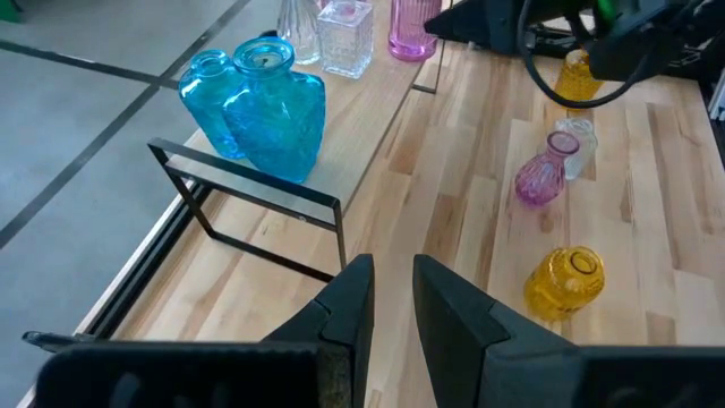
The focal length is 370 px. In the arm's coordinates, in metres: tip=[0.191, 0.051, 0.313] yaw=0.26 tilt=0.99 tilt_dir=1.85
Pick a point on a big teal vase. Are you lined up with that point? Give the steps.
Big teal vase: pixel (273, 109)
Spot straight below the gripper: below the image
Offset right in the image ≈ -0.083 m
Offset up in the image ≈ 0.181 m
Image right, in the arm's axes = (cos(yaw), sin(yaw)) = (cos(0.26), sin(0.26)) = (0.966, 0.257)
Image up, in the arm's axes = (-sin(yaw), cos(yaw)) = (-0.257, 0.966)
Move = offset right * image right + offset up * image up = -0.083 * (0.966, 0.257) + 0.181 * (-0.257, 0.966) = (-0.127, 0.154) m
New position = tip + move = (0.191, 0.051) + (-0.127, 0.154) = (0.064, 0.205) m
Distance to move = sqrt((-0.127)^2 + 0.154^2) = 0.200 m
Lined up (within 0.02 m)? 0.200 >= 0.02, so no
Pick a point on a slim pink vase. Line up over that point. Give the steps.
Slim pink vase: pixel (539, 181)
Spot straight below the gripper: below the image
Offset right in the image ≈ 0.209 m
Offset up in the image ≈ 0.261 m
Image right, in the arm's axes = (cos(yaw), sin(yaw)) = (cos(0.26), sin(0.26)) = (0.966, 0.257)
Image up, in the arm's axes = (-sin(yaw), cos(yaw)) = (-0.257, 0.966)
Move = offset right * image right + offset up * image up = 0.209 * (0.966, 0.257) + 0.261 * (-0.257, 0.966) = (0.135, 0.306) m
New position = tip + move = (0.191, 0.051) + (0.135, 0.306) = (0.326, 0.357) m
Distance to move = sqrt(0.135^2 + 0.306^2) = 0.334 m
Lined up before moving (within 0.02 m)? 0.334 >= 0.02, so no
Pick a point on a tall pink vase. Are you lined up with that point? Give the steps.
Tall pink vase: pixel (411, 43)
Spot straight below the gripper: below the image
Offset right in the image ≈ 0.044 m
Offset up in the image ≈ 0.385 m
Image right, in the arm's axes = (cos(yaw), sin(yaw)) = (cos(0.26), sin(0.26)) = (0.966, 0.257)
Image up, in the arm's axes = (-sin(yaw), cos(yaw)) = (-0.257, 0.966)
Move = offset right * image right + offset up * image up = 0.044 * (0.966, 0.257) + 0.385 * (-0.257, 0.966) = (-0.056, 0.383) m
New position = tip + move = (0.191, 0.051) + (-0.056, 0.383) = (0.135, 0.434) m
Distance to move = sqrt((-0.056)^2 + 0.383^2) = 0.387 m
Lined up (within 0.02 m)? 0.387 >= 0.02, so no
